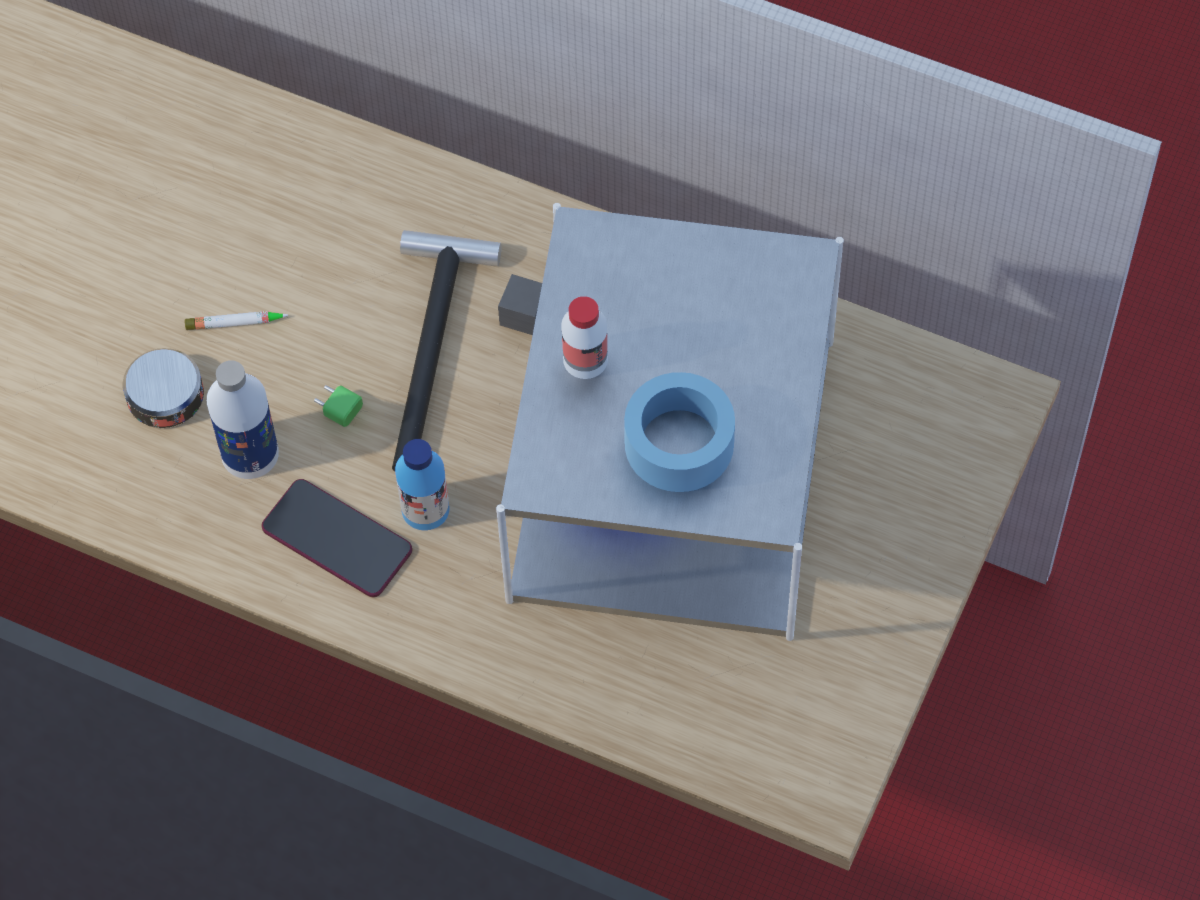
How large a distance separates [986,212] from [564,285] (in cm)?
61.3

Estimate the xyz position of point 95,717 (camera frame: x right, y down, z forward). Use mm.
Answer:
(-496, 263, 3064)

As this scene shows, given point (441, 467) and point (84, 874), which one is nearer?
point (441, 467)

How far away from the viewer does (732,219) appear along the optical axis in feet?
12.591

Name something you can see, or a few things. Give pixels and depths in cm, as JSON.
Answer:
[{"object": "bottle", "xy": [242, 422], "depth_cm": 325.1}, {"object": "can", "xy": [163, 388], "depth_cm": 337.5}]

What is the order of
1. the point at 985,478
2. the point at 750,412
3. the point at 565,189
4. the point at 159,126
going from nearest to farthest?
the point at 750,412 < the point at 985,478 < the point at 159,126 < the point at 565,189

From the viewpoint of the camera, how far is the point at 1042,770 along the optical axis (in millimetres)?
4166

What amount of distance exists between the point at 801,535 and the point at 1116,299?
56.6cm

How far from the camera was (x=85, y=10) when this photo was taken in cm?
409.6

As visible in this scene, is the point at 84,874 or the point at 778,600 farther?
the point at 84,874

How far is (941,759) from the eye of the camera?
4176 millimetres

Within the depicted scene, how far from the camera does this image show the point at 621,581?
10.760 ft

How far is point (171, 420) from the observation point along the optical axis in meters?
3.375

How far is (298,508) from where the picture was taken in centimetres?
333.4

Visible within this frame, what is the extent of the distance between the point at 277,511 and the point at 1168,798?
56.10 inches

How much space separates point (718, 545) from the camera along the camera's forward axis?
329.8 centimetres

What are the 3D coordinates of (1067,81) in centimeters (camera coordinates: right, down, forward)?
(70.3, -55.4, 468.7)

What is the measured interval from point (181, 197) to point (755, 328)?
738 mm
